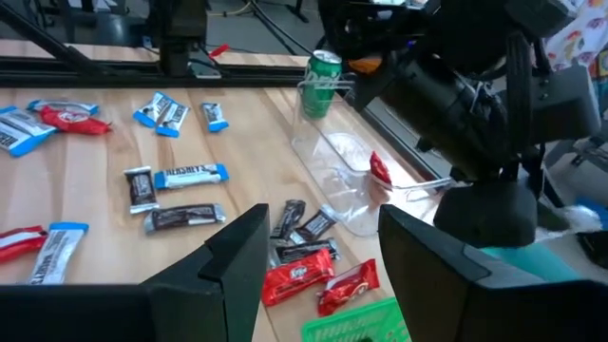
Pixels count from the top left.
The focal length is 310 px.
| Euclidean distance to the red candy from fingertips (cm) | 41.3 |
